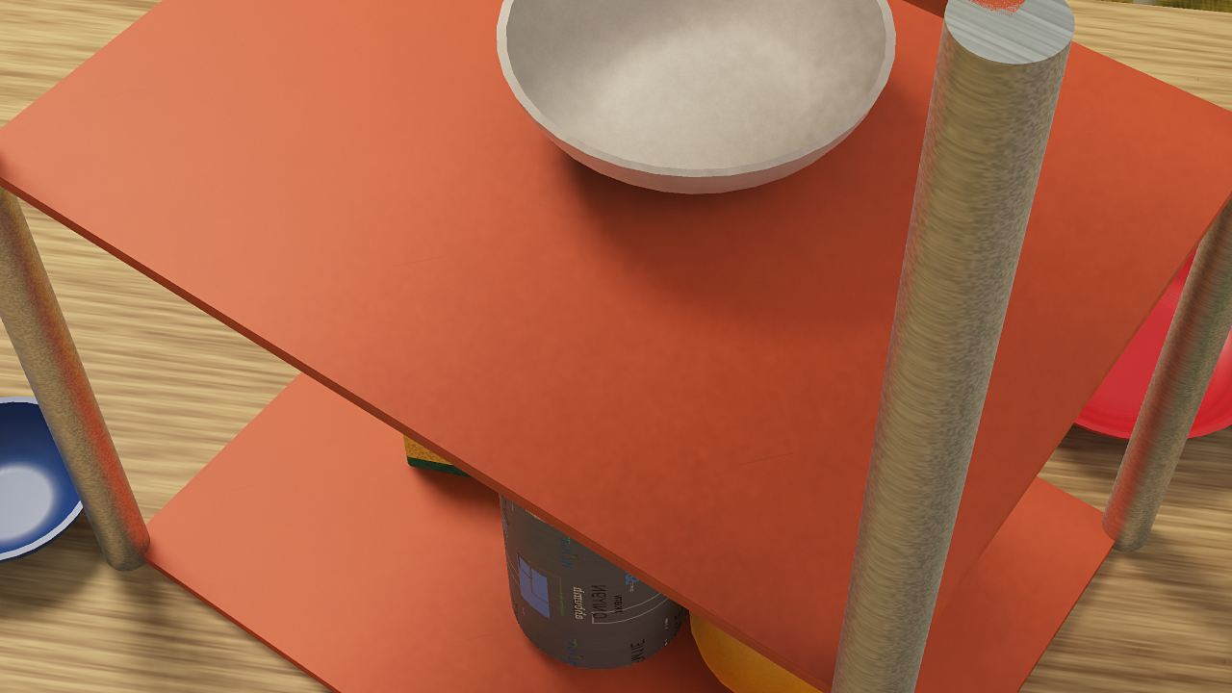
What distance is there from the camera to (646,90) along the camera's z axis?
1.999 ft

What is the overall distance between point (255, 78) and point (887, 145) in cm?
20.8

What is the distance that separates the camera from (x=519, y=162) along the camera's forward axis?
596mm

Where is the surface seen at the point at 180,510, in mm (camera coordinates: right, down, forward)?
(-184, 69, 796)

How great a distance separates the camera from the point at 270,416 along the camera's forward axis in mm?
826

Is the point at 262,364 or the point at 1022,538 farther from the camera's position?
the point at 262,364

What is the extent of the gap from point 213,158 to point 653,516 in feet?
0.636

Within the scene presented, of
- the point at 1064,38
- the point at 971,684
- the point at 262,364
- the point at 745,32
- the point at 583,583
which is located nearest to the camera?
the point at 1064,38

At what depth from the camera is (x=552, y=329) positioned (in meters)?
0.555

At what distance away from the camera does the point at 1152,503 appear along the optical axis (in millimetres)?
756

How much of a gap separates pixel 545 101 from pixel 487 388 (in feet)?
0.336

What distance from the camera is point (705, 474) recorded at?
523 mm

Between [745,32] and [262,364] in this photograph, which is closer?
[745,32]

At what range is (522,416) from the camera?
0.536 meters

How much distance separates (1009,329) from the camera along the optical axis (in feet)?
1.814

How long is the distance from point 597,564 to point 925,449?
323mm

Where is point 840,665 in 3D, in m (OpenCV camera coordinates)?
(0.054, 0.077, 0.454)
